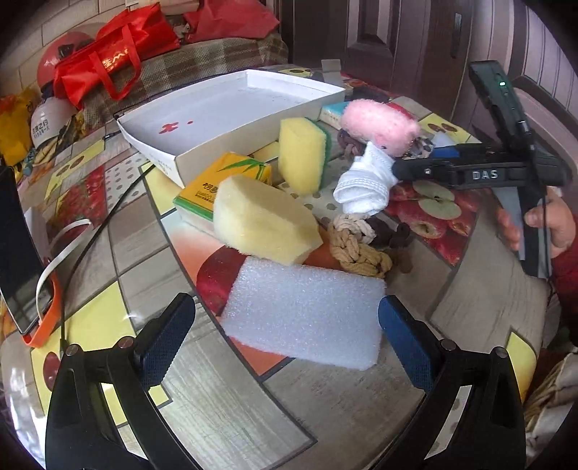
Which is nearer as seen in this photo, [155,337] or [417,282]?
[155,337]

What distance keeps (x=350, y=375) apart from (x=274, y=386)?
4.4 centimetres

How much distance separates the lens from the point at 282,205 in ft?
0.427

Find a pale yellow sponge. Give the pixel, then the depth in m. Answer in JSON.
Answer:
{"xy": [264, 221], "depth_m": 0.120}

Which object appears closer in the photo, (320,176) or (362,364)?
(362,364)

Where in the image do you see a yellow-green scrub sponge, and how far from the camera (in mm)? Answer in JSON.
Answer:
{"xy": [305, 156], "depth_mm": 160}

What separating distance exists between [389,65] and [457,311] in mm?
802

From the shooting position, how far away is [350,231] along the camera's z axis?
0.463 feet

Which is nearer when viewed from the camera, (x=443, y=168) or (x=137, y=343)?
(x=137, y=343)

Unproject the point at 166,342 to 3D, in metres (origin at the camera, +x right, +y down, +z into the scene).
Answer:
(-0.049, 0.043, 0.074)

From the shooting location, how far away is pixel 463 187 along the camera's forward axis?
123mm

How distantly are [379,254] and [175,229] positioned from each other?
0.155 meters

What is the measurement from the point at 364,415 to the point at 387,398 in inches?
0.67

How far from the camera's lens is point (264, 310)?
12.2cm

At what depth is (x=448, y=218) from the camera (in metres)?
0.179

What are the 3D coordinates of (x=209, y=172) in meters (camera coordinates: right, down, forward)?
(-0.062, -0.051, 0.166)

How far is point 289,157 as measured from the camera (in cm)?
16.9

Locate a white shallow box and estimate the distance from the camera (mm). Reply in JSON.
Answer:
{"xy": [173, 159], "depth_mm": 156}

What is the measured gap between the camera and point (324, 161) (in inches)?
6.72

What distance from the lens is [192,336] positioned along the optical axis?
0.117m

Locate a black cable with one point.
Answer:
(107, 220)

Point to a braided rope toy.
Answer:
(358,250)

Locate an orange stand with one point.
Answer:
(49, 319)
